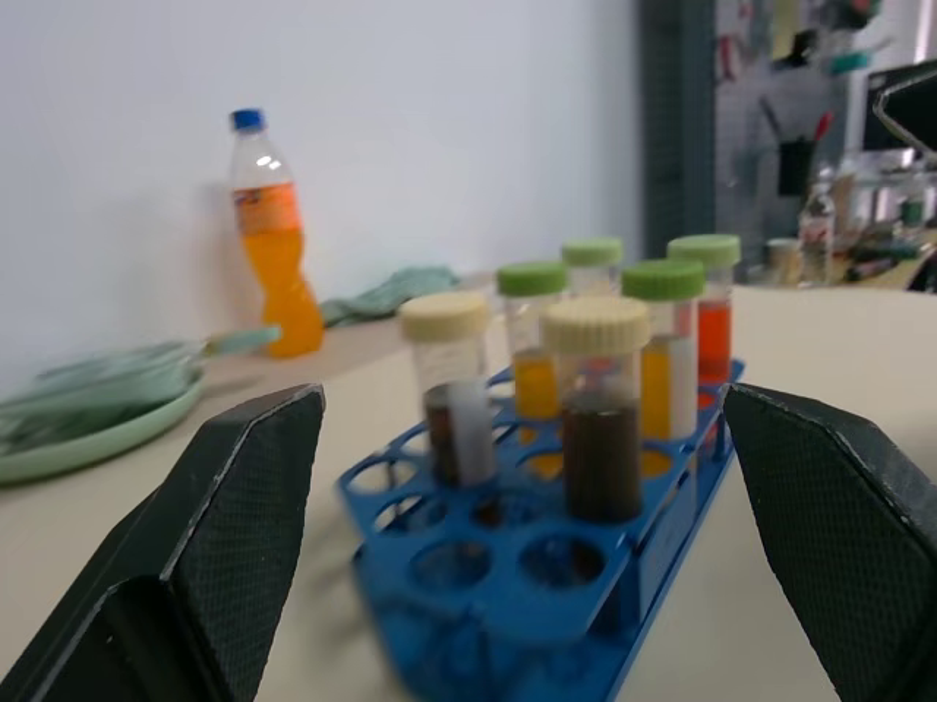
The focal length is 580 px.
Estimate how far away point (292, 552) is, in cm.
8.4
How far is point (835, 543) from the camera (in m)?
0.070
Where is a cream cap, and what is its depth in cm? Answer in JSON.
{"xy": [583, 325], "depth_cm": 17.7}
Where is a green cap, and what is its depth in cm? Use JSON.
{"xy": [665, 278], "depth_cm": 23.0}
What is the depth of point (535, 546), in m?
0.193
